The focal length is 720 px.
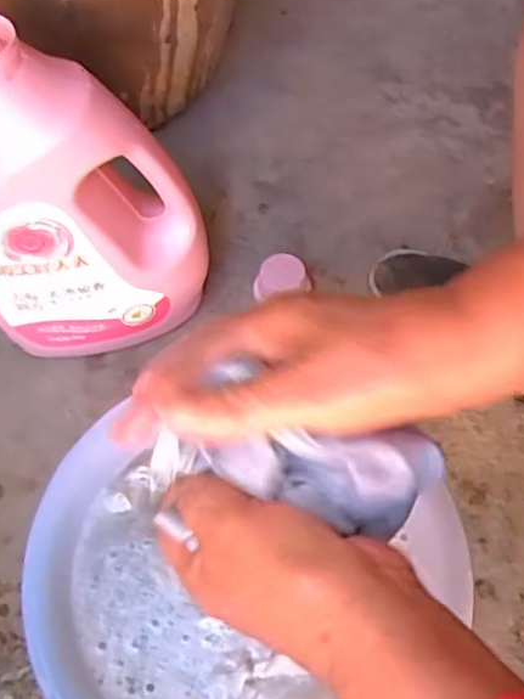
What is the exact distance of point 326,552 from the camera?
0.276 m

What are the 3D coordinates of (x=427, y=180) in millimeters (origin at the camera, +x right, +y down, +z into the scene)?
(194, -199, 851)

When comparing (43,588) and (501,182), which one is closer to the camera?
(43,588)

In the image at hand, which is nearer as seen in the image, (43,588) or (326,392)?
(326,392)

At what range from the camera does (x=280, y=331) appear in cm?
28.6

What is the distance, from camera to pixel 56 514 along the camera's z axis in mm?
598

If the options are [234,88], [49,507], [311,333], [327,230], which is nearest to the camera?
[311,333]

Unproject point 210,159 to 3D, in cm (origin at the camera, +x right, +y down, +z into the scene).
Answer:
(-6.1, -22.8, 85.8)

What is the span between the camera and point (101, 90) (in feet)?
1.788

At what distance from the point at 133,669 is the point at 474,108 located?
0.752 m

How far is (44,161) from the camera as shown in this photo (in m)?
0.526

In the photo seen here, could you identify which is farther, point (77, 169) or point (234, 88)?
point (234, 88)

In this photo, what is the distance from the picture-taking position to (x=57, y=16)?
0.647m

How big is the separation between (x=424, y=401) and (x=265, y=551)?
3.25 inches

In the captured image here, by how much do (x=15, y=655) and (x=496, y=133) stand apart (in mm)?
777

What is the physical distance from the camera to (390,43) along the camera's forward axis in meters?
0.973

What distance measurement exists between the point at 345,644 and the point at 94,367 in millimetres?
536

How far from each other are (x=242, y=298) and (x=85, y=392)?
0.196 meters

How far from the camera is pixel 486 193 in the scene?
33.27 inches

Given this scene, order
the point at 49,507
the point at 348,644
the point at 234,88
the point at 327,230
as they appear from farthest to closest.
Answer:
the point at 234,88 → the point at 327,230 → the point at 49,507 → the point at 348,644

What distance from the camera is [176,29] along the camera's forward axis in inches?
29.49

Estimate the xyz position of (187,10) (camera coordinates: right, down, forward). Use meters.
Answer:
(-0.077, -0.355, 0.740)

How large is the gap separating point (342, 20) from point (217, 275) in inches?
17.62
